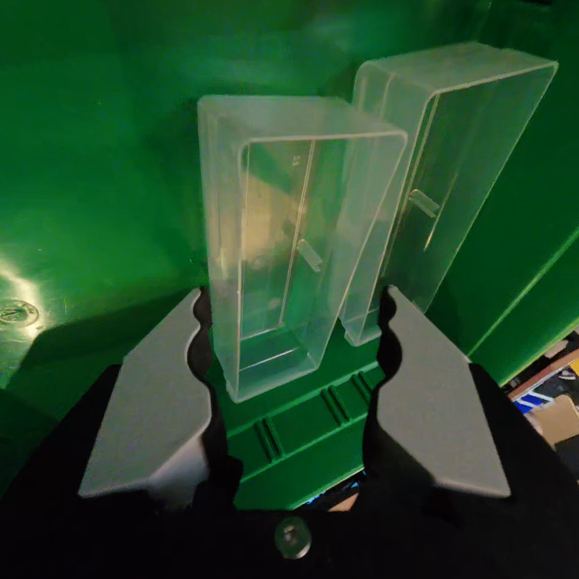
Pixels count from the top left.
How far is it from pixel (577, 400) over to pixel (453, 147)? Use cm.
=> 263.0 centimeters.
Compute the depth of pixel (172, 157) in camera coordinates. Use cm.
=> 11.5 centimeters.
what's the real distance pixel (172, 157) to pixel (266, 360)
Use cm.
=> 12.0 centimeters.
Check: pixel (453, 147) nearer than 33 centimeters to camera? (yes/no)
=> Yes.
